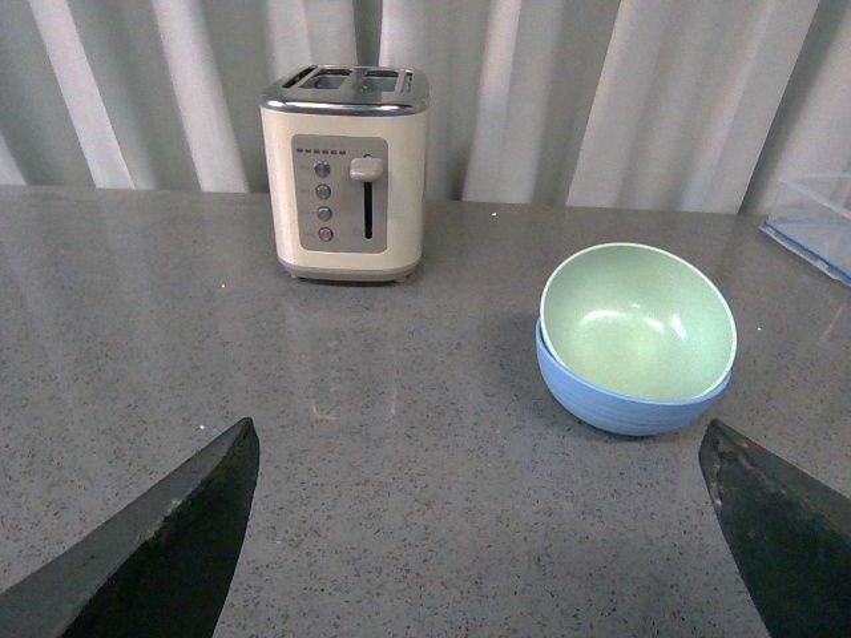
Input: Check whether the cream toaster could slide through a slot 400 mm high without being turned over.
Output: Yes.
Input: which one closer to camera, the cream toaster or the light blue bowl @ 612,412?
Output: light blue bowl
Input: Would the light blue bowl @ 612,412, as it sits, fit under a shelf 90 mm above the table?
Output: Yes.
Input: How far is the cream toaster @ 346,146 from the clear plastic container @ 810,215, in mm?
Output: 599
